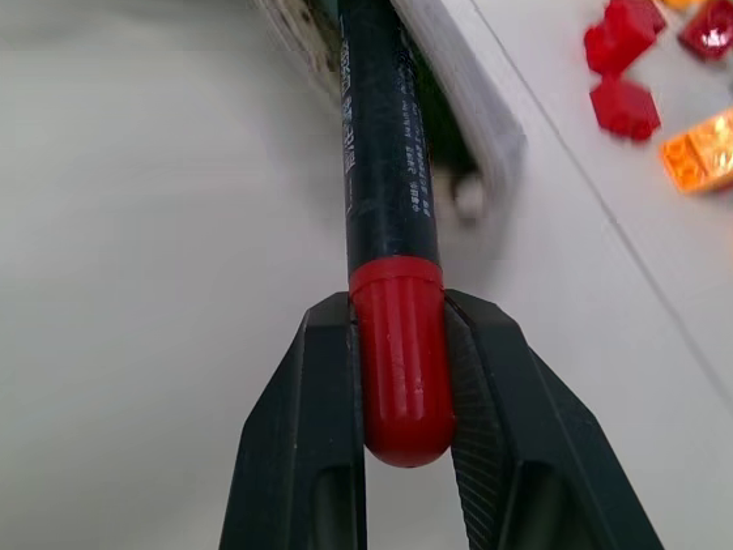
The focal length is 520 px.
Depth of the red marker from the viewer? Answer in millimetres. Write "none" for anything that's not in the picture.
Somewhere near 111 millimetres.
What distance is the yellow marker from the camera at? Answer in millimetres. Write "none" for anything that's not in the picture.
none
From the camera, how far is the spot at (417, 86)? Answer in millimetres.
Its depth is about 125 millimetres.
